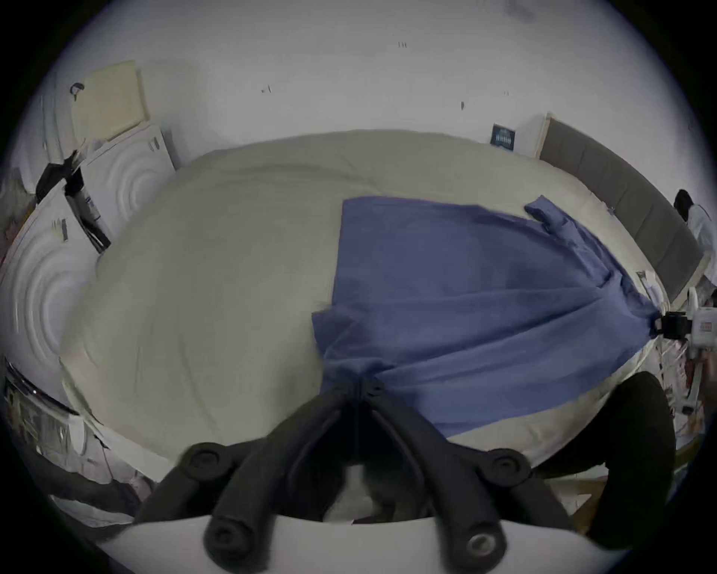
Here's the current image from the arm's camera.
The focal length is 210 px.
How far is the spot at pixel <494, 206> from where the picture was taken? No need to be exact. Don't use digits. three hundred forty-eight millimetres
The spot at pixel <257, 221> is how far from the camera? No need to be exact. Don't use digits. three hundred eight millimetres
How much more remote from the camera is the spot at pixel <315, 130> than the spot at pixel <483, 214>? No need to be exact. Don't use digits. five hundred fifty millimetres
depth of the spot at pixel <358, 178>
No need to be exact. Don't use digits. three hundred ninety-one millimetres
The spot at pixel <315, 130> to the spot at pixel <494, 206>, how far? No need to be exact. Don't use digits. nine hundred thirty-one millimetres
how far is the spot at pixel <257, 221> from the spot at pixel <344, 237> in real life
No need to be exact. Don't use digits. one hundred fifty-five millimetres
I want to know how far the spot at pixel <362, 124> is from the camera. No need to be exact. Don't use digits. eight hundred forty-one millimetres
